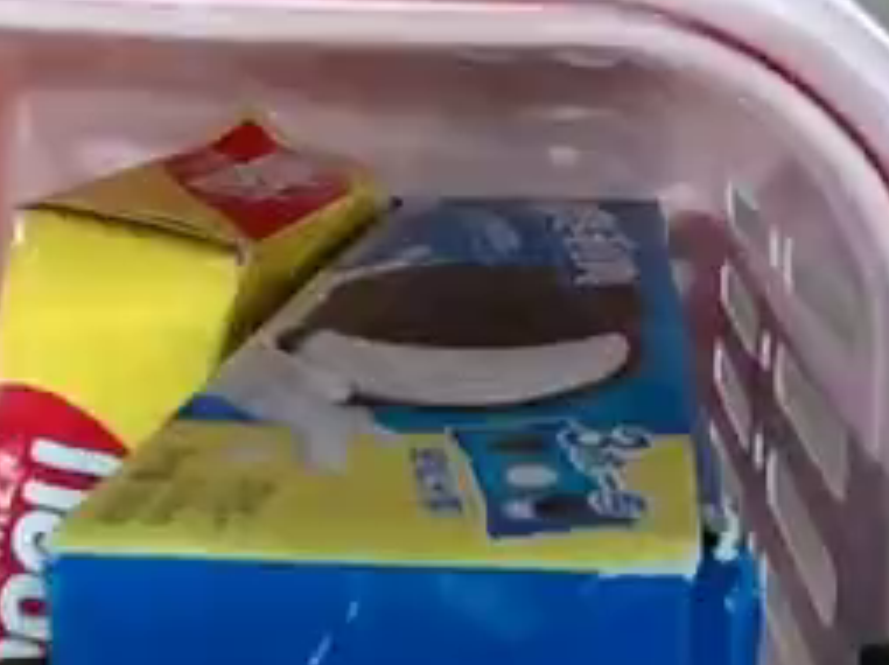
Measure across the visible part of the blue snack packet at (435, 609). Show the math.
True span ≈ 6.4 cm
Edge pixels: (50, 609), (757, 609)
Span in pixels = 757 - 50 = 707 px
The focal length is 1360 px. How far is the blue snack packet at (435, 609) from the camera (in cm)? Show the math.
Distance from the camera = focal length × true span / span in pixels = 1360 × 6.4 / 707 = 12.3 cm
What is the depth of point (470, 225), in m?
0.258
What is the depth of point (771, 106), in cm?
13.5
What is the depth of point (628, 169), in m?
0.289
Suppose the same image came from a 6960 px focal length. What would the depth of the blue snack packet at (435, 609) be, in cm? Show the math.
Distance from the camera = focal length × true span / span in pixels = 6960 × 6.4 / 707 = 63.0 cm
